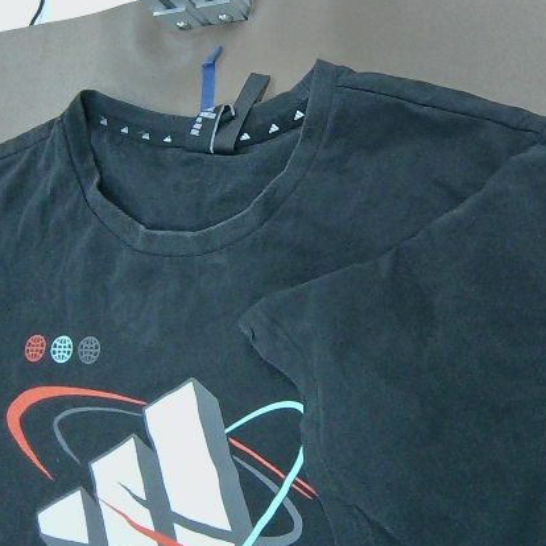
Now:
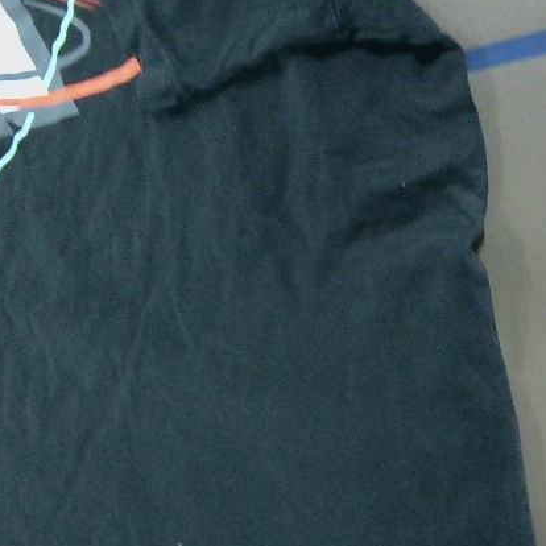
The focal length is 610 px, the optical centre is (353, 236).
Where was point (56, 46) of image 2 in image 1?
[260, 523]
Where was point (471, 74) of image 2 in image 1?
out of view
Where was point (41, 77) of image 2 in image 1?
[236, 545]
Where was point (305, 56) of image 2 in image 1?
out of view
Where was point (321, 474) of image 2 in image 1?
out of view
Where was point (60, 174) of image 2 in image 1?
out of view
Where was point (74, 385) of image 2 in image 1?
out of view
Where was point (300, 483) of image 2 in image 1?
out of view
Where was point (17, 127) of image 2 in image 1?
out of view
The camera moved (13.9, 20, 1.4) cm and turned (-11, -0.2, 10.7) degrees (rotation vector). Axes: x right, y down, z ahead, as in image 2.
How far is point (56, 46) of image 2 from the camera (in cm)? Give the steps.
Match in image 1: (260, 523)
Lens distortion: small
Corrected for the turn = (260, 523) rotated by (11, 0.2, -10.7) degrees = (309, 402)
Shift in y = 402 − 46 = 356 px
Pixels from centre = 402 − 236 = 166 px
Depth = (focal length × move down − pixels from centre × move ahead) / shift = (610 × 20 − 166 × 1.4) / 356 = (12200 − 232.4) / 356 = 11967.6 / 356 = 33.6 cm
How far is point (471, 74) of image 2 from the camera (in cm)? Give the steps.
Match in image 1: out of view, so can't triangulate
Depth ≈ 25.8 cm
